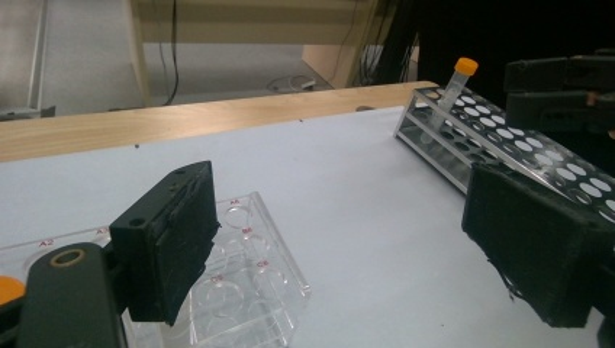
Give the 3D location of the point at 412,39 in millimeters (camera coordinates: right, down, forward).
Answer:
(492, -625, 1462)

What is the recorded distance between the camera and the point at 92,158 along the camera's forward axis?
299mm

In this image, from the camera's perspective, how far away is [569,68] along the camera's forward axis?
21.7cm

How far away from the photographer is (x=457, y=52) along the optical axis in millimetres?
1261

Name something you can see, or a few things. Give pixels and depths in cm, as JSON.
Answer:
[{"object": "rack", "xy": [495, 138], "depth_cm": 33.8}, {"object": "well plate", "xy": [250, 280], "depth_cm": 16.5}]

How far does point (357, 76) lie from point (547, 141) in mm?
1633

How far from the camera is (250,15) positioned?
1424 mm

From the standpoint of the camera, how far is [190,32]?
135.7 cm

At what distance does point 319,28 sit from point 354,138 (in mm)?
1379

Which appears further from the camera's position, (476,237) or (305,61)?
(305,61)

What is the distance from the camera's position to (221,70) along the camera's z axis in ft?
6.68

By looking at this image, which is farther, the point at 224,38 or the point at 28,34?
the point at 28,34

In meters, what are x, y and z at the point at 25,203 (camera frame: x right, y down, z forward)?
(-0.225, 0.024, 0.249)

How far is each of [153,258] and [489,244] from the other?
9.0 cm

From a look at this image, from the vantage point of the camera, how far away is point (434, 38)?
4.501ft

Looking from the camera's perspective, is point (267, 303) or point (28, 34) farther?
point (28, 34)

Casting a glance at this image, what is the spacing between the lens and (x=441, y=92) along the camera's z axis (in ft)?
1.32

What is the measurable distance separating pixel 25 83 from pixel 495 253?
2.08 metres
